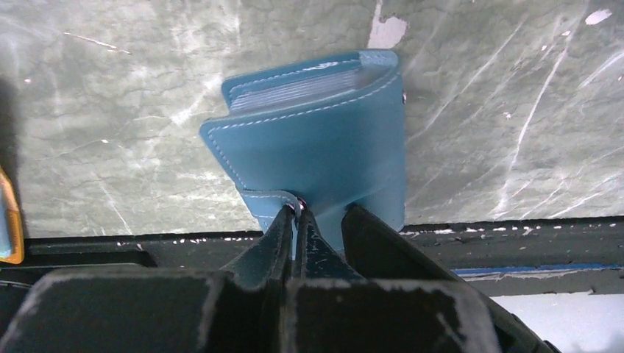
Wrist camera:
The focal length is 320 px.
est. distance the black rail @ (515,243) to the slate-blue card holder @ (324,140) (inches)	8
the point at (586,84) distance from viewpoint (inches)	6
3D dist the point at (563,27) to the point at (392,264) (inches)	4
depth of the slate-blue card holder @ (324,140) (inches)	5
